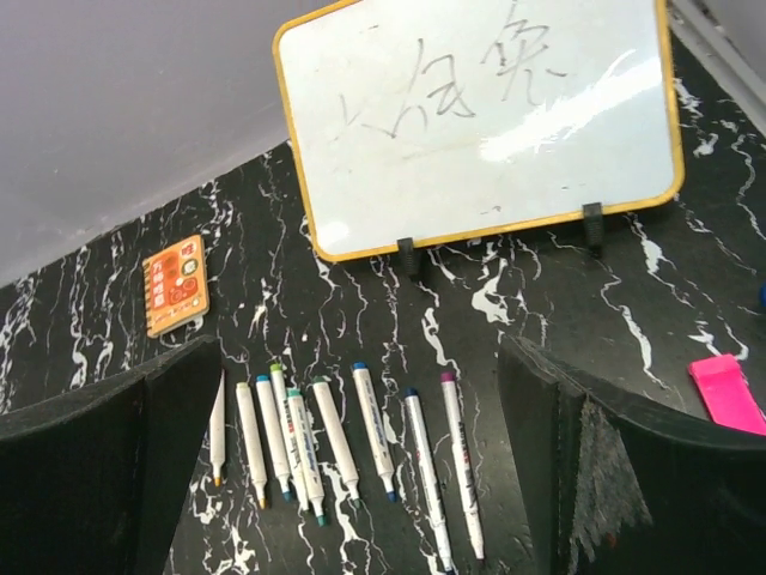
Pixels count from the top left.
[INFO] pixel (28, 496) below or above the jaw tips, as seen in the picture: Below
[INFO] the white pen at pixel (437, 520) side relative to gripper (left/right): Right
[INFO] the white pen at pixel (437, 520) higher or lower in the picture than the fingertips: Lower
